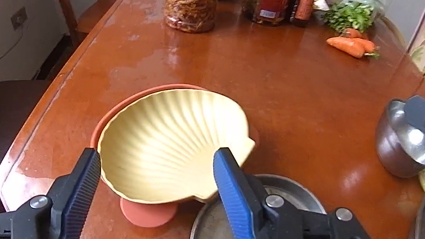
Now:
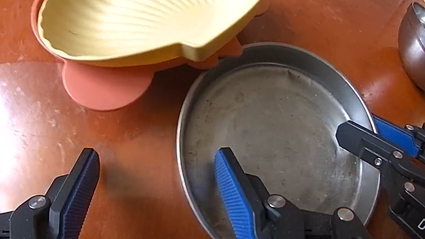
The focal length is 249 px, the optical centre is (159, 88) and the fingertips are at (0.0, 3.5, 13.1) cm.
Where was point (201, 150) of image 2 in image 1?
out of view
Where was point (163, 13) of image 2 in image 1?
[184, 156]
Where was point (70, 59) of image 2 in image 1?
[125, 198]
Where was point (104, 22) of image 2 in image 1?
[142, 160]
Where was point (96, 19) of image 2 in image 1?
[135, 156]
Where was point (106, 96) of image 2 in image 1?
[147, 218]
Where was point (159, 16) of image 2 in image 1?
[180, 159]
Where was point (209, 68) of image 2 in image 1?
[212, 199]
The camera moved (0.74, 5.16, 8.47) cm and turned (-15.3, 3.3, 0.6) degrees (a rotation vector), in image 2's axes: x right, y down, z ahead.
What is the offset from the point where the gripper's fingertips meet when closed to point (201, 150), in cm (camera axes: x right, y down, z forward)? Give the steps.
Same point in image 1: out of view, so can't triangulate
Depth ~ 13.1 cm
Right of the camera = (x - centre x) * depth / focal length = (201 - 159) * 13.1 / 249 = 2.2 cm
Down from the camera = (y - centre y) * depth / focal length = (150 - 88) * 13.1 / 249 = 3.3 cm
From the fingertips = (right, down, depth) - fingertips = (2.2, 3.3, 13.1) - (0.0, 3.5, 13.1) = (2.2, -0.2, 0.0) cm
Between the fingers? maybe
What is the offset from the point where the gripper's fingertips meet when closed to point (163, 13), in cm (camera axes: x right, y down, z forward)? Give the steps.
Same point in image 1: (184, 156)
Lens distortion: small
Without the rotation = (184, 156) rotated by (15.3, -3.3, -0.6) degrees = (169, 88)
Parallax in y = 88 - 13 = 75 px
Pixels from centre = 88 - 88 = 0 px
Depth = (focal length * move down - pixels from centre * move ahead) / parallax = (249 * 5.16 - 0 * 8.47) / 75 = (1284.84 - 0) / 75 = 1284.84 / 75 = 17.1 cm
Right of the camera ~ 0.4 cm
Down from the camera ~ -5.4 cm
From the fingertips = (right, down, depth) - fingertips = (0.4, -5.4, 17.1) - (0.0, 3.5, 13.1) = (0.4, -8.9, 4.0) cm
Between the fingers? no
